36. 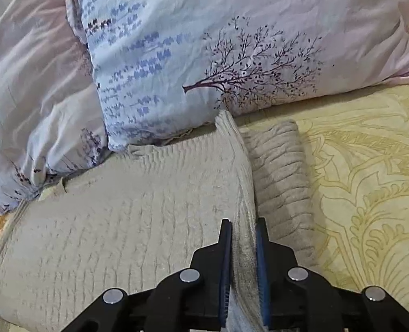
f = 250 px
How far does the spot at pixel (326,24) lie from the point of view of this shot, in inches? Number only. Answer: 7
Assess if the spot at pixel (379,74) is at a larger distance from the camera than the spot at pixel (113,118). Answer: No.
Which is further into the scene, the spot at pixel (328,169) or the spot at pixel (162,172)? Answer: spot at pixel (162,172)
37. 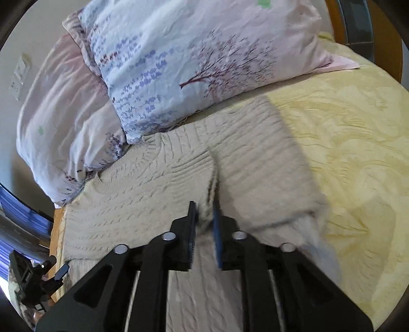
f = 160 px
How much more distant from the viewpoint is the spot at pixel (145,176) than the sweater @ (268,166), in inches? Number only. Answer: 3
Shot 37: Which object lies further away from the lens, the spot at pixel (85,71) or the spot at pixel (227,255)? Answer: spot at pixel (85,71)
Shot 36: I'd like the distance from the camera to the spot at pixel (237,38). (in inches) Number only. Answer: 8
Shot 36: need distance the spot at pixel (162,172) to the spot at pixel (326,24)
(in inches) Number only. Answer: 9
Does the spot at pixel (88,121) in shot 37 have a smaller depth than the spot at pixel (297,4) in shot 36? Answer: No.
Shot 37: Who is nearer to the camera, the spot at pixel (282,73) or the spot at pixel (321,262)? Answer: spot at pixel (321,262)
